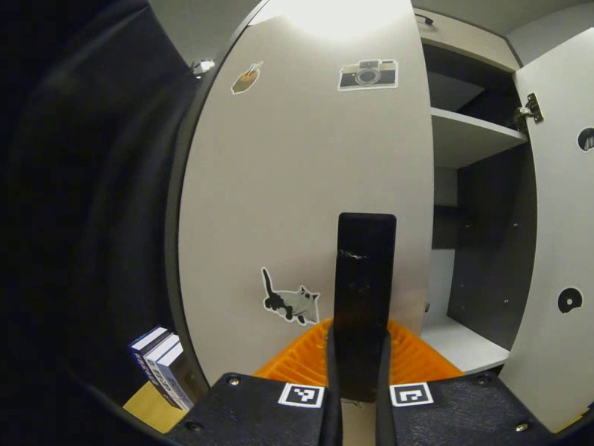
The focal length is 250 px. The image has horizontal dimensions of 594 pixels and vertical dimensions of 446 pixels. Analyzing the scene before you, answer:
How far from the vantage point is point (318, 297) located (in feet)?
0.59

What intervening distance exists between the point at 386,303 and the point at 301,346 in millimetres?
54

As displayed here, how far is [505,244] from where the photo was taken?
0.31 m

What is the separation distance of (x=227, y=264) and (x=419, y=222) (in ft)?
0.56

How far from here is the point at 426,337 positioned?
0.42 m

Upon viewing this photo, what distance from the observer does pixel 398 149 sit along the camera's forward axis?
15.8cm

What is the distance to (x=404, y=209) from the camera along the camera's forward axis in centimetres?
15.5

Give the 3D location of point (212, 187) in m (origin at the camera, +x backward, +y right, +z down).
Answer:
(-0.232, -0.087, -0.038)

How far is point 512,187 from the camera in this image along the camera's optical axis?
29.1cm

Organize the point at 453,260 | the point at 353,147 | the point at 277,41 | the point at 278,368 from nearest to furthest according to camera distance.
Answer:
the point at 278,368 < the point at 353,147 < the point at 277,41 < the point at 453,260

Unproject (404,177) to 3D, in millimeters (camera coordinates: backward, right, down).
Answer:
(-156, 76, -37)

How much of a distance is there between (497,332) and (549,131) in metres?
0.42

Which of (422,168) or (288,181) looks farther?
(288,181)

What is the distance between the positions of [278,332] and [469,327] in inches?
18.85

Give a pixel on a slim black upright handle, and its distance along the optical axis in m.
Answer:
[366,292], 0.123 m

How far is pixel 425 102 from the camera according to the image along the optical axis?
15.2cm

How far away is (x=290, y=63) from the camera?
211 millimetres

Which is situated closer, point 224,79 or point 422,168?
point 422,168
